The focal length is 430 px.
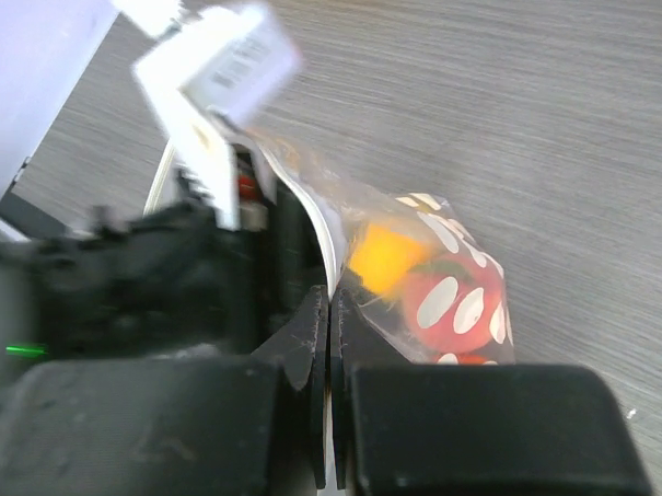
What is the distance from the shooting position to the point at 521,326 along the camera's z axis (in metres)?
0.34

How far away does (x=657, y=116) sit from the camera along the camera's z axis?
13.62 inches

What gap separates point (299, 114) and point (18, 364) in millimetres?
382

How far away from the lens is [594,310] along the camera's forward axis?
325mm

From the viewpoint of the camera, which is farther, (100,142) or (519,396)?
(100,142)

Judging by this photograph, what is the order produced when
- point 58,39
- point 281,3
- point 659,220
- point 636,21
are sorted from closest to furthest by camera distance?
point 659,220 → point 636,21 → point 281,3 → point 58,39

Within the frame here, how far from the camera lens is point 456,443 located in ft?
0.10

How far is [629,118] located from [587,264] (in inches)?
5.20

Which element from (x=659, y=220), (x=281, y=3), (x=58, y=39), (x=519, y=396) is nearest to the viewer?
(x=519, y=396)

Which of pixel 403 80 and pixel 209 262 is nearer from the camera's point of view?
pixel 209 262

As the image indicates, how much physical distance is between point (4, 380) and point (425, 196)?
33.3 cm

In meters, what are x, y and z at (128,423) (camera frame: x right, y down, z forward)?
(-0.015, 0.013, 0.032)

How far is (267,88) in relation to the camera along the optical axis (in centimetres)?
15.0

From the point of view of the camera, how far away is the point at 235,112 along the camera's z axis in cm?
14.9

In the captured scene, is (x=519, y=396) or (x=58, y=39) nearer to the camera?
(x=519, y=396)

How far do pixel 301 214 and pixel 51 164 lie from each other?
0.57 meters

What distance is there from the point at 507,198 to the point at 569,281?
0.09 metres

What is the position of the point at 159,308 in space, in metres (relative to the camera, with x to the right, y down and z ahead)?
(-0.063, 0.022, 0.157)

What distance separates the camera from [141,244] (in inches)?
6.29

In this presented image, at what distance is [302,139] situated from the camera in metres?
0.46

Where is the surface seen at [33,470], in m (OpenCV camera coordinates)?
(-0.021, 0.016, 0.030)

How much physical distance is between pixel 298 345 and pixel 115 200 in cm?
50.8

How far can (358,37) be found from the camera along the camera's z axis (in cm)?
46.8
